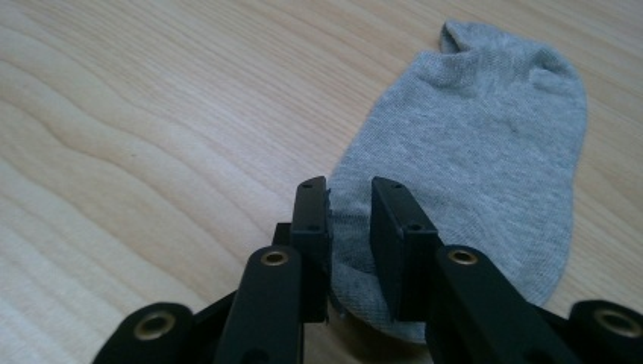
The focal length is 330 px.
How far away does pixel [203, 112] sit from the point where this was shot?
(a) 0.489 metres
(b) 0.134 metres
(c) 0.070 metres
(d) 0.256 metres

(b) 0.134 metres

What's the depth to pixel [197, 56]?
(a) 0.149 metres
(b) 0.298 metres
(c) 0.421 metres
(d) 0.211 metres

(a) 0.149 metres

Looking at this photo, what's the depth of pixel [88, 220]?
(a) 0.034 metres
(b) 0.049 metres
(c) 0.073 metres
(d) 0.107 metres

(d) 0.107 metres

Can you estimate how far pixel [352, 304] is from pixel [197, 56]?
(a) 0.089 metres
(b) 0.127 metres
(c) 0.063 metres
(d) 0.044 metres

(b) 0.127 metres

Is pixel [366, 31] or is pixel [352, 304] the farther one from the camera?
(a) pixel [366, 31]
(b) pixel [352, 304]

(a) pixel [366, 31]

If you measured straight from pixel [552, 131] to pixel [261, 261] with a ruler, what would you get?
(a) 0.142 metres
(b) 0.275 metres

(a) 0.142 metres

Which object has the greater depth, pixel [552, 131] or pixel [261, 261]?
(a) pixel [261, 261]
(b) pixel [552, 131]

(b) pixel [552, 131]

